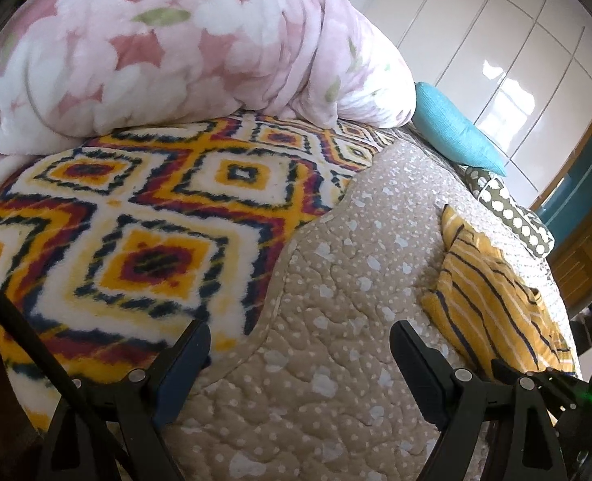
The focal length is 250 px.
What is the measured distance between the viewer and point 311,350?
123 mm

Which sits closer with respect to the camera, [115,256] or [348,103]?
[115,256]

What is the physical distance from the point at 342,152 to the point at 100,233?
12.93 inches

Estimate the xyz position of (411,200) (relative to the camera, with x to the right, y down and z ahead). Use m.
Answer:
(0.160, -0.057, 0.320)

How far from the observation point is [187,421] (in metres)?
0.074

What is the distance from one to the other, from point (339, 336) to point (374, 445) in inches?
2.69

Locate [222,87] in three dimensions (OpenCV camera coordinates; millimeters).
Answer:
(-83, -174, 236)

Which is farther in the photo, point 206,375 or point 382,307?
point 382,307

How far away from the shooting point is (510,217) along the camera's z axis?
0.559 meters

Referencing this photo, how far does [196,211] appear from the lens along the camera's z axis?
0.565 ft

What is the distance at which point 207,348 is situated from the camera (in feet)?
0.316

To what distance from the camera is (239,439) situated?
3.00 inches

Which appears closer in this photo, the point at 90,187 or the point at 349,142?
the point at 90,187

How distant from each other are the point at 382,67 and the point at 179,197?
1.294 ft

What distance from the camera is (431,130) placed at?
64.1 centimetres

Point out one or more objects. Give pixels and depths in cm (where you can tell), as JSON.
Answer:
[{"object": "patterned fleece blanket", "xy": [139, 225], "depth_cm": 14.1}, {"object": "dotted olive cushion", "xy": [513, 222], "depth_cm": 56.1}, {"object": "pink floral duvet", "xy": [160, 50]}, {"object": "teal pillow", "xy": [453, 128], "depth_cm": 57.8}]

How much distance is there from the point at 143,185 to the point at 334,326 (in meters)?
0.177

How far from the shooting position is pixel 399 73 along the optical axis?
1.300ft
